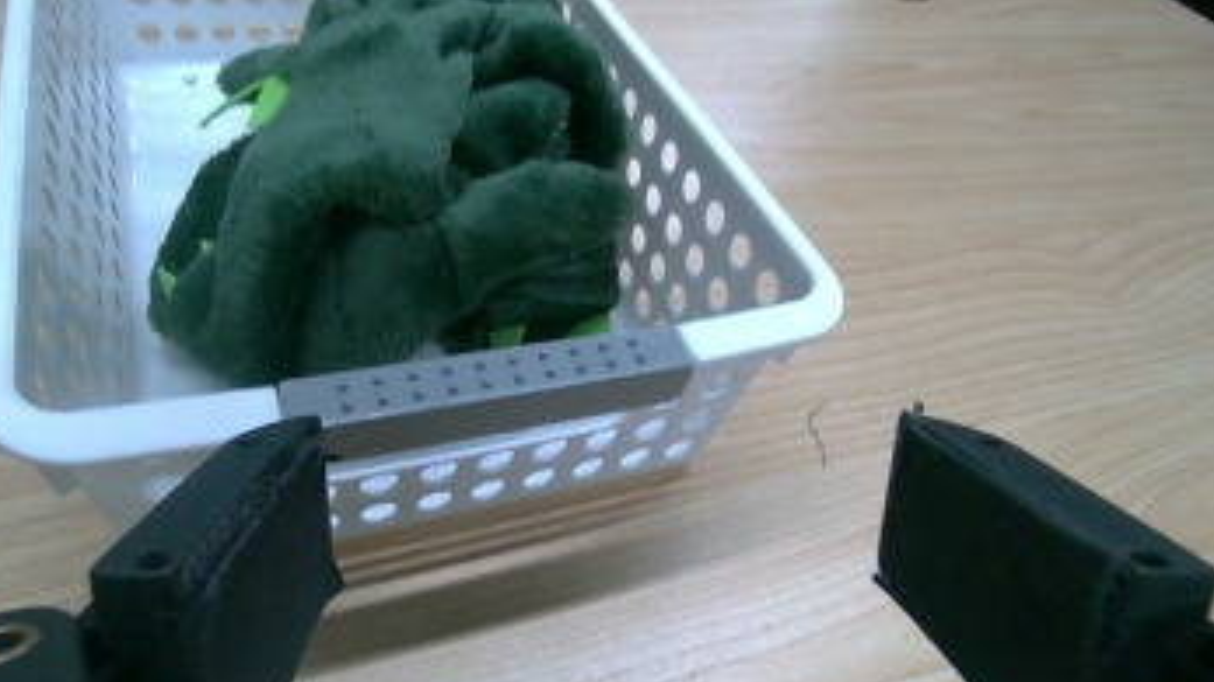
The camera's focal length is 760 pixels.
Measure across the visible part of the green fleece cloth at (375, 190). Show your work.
Real size ≈ 11.7 cm
Edge pixels: (190, 190), (627, 190)
Apparent size = 627 − 190 = 437 px
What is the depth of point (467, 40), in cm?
18.9
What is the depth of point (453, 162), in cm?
18.6
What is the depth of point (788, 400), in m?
0.25
